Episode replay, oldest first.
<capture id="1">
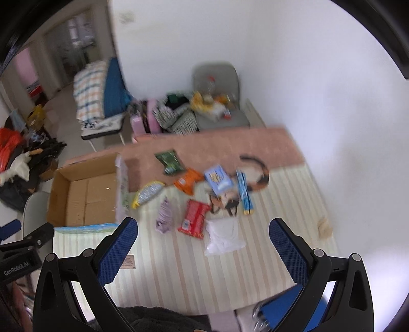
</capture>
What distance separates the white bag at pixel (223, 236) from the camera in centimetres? 43.2 centimeters
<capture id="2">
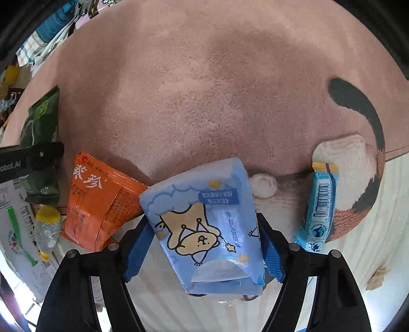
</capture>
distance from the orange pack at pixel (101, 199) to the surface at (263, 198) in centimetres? 11.9 centimeters
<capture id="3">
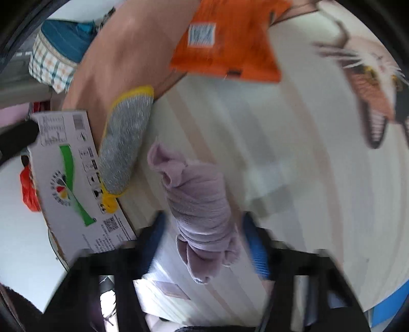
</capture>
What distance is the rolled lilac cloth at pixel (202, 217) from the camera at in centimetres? 10.4 centimeters
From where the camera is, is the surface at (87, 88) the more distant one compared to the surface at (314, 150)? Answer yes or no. yes
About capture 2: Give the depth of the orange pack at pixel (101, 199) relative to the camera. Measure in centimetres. 10.0 centimeters
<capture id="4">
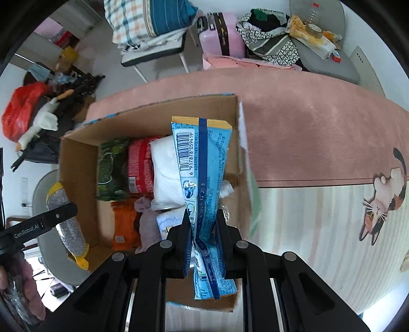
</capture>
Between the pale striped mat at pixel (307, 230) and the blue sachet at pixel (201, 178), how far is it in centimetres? 24.7 centimeters
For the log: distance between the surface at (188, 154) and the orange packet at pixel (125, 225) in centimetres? 22.2 centimeters
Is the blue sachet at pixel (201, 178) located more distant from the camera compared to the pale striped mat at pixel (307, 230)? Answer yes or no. no
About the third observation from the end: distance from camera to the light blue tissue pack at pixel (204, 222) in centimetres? 8.6 centimeters
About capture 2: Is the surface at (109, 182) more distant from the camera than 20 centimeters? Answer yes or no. no
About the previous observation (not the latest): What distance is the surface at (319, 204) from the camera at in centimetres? 9.7 centimeters
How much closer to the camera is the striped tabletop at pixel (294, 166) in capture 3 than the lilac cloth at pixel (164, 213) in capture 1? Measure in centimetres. 37.4 centimeters
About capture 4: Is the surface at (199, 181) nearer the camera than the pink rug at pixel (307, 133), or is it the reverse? the surface at (199, 181)
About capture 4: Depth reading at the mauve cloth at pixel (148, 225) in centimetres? 23.6 centimeters
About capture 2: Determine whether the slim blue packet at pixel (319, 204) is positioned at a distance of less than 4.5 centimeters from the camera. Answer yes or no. no
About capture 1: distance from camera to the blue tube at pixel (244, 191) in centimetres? 53.6 centimeters
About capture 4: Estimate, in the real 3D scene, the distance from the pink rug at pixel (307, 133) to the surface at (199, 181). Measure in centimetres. 24.8 centimeters
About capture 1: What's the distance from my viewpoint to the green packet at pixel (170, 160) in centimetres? 56.4 centimeters
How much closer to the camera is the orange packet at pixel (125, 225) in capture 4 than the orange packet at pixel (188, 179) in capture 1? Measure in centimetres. 29.0 centimeters
